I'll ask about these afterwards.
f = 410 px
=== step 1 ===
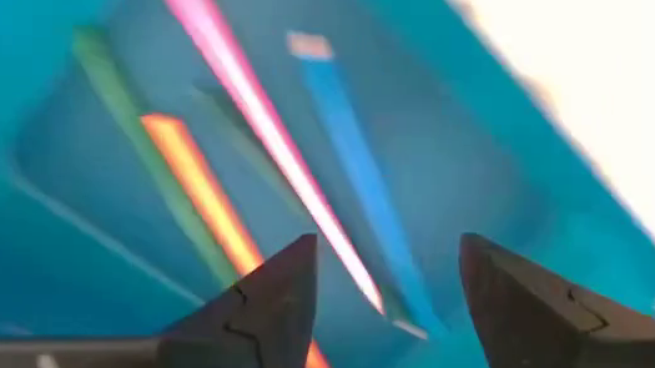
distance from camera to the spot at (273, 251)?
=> 21.1 cm, roughly.
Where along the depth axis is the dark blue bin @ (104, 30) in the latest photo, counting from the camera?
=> Close to 17.2 cm.
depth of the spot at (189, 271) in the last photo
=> 21.2 cm.
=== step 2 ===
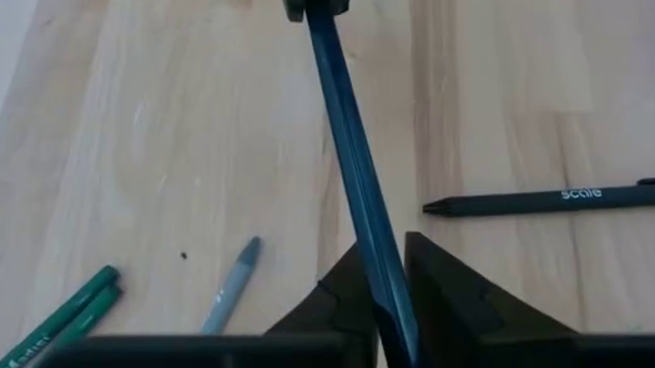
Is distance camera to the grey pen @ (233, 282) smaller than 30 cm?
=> yes
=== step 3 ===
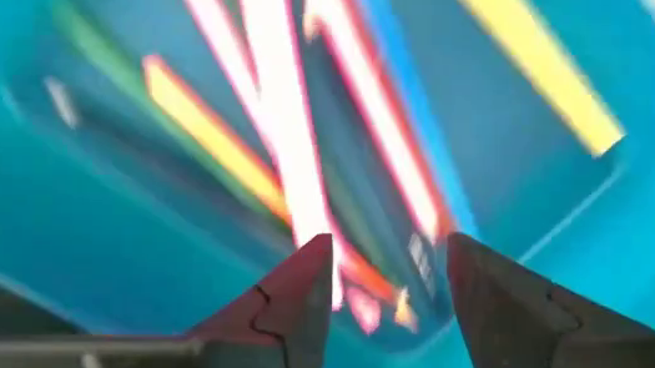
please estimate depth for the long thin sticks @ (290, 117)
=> Estimated at 17.3 cm.
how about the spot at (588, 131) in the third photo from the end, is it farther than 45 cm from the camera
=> no
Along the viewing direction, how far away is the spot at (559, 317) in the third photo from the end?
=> Depth: 6.1 cm.
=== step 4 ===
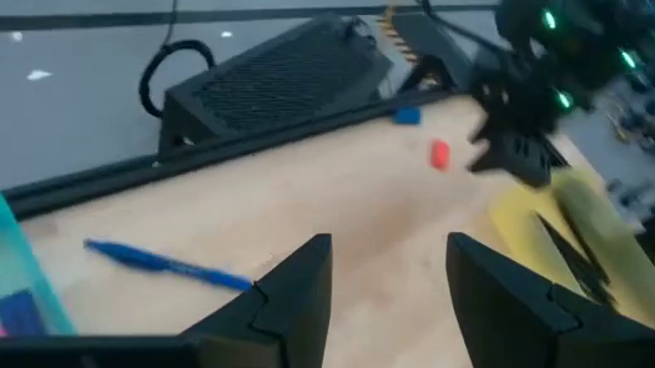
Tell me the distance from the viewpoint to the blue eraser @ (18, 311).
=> Close to 28.9 cm.
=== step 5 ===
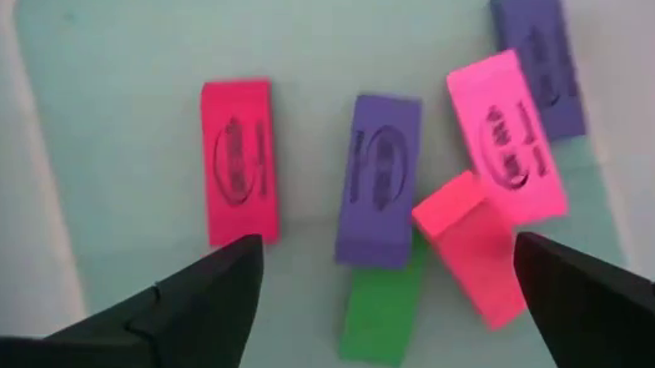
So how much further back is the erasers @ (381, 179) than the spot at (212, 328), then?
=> By about 3.4 cm.
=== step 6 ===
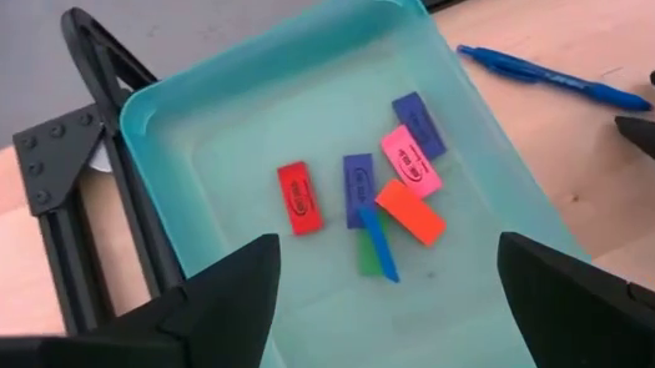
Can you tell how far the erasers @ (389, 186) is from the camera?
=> Depth: 26.0 cm.
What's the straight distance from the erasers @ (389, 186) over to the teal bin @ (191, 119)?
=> About 14.9 cm, straight-line.
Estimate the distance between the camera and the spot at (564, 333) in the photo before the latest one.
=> The depth is 8.3 cm.
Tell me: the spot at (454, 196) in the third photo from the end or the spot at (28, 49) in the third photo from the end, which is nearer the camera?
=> Should be the spot at (454, 196) in the third photo from the end.
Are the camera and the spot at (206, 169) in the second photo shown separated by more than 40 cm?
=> no
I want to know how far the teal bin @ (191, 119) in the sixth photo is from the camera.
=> 29.4 cm.
